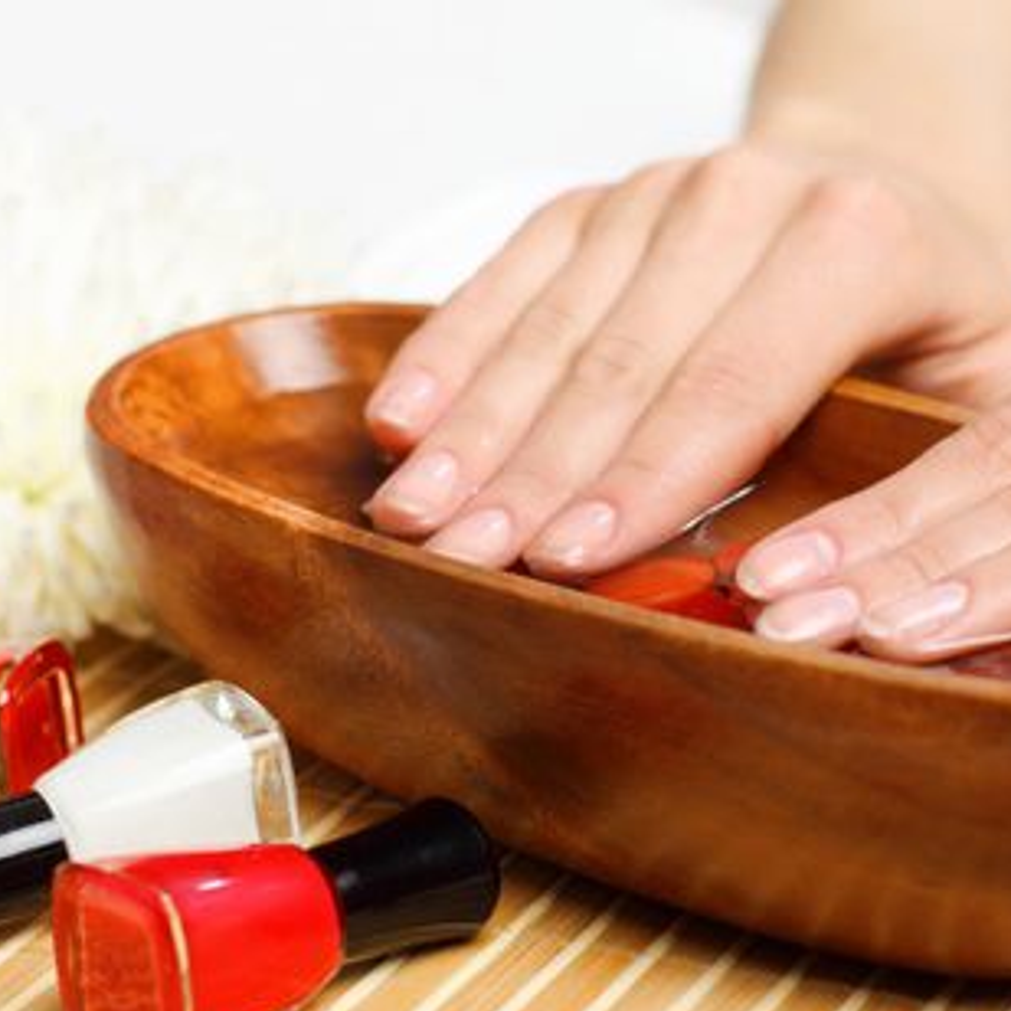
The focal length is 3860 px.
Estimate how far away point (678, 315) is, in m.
0.625
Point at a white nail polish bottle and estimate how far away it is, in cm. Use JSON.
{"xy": [80, 819], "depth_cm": 53.7}
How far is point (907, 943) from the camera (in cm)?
51.9
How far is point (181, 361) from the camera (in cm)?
62.0
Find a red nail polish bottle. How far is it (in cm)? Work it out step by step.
Pixel: (253, 934)
Edge pixels: (60, 993), (495, 855)
Apparent size = √((495 - 60)² + (993 - 855)²) = 456 px
True size ≈ 6.0 cm
Depth = focal length × true size / apparent size = 3860 × 6.0 / 456 = 50.8 cm
